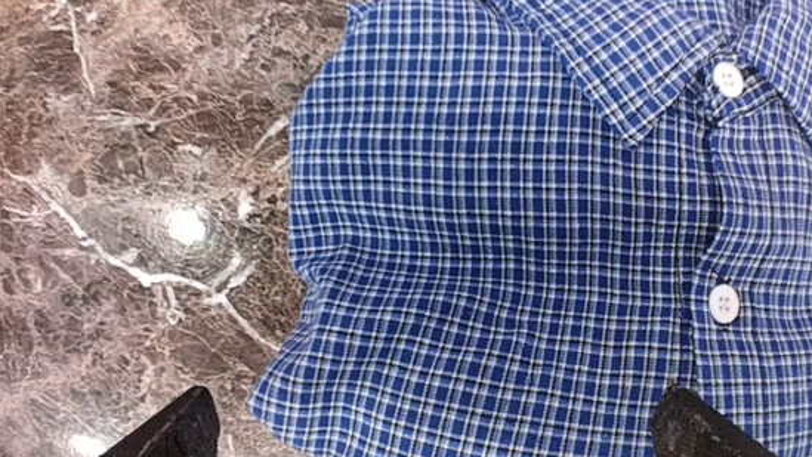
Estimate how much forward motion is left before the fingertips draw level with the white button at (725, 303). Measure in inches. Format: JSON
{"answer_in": 1.8}

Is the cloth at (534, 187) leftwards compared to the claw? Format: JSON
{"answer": false}

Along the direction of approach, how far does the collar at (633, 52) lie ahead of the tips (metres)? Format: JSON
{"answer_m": 0.088}

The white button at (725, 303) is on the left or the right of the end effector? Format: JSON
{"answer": "right"}

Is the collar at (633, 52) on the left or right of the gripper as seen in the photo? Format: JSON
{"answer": "right"}

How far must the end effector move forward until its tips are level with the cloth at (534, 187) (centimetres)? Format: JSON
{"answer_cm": 7.6}

